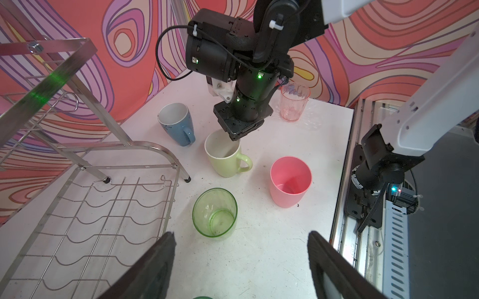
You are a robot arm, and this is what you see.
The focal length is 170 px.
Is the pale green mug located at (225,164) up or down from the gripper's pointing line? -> down
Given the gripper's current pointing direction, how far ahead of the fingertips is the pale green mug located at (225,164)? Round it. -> 26 centimetres
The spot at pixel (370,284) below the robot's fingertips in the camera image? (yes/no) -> yes
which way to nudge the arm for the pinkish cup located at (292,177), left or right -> right
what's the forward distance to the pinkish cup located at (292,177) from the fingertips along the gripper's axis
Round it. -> 26 centimetres
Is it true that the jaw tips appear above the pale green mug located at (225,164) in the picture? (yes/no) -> no
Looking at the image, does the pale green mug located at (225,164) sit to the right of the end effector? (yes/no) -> no
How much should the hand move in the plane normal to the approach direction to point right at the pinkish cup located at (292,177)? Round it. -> 12 centimetres right / 14 centimetres down
